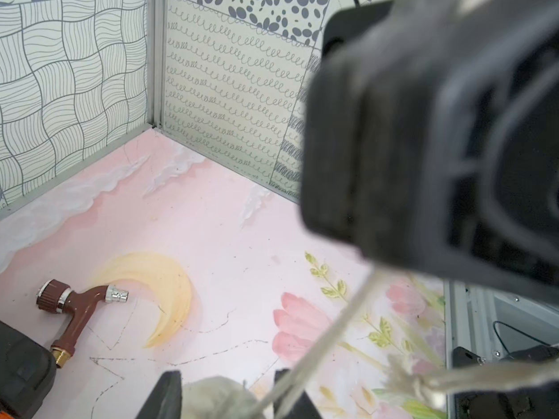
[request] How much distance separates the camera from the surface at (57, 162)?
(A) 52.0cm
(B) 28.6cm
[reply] A
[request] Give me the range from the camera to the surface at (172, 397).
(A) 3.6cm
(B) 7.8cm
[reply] B
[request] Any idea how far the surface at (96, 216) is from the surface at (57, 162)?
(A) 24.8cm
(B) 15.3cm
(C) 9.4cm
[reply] B
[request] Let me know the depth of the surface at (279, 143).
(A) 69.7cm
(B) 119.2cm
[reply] A
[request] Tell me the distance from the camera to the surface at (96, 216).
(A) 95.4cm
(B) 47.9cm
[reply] B
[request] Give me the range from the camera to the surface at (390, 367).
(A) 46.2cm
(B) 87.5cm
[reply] A
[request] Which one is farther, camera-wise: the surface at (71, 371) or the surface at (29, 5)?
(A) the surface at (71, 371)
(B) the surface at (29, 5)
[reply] B
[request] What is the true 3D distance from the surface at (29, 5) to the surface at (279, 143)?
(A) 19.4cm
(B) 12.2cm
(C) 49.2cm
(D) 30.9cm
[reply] C
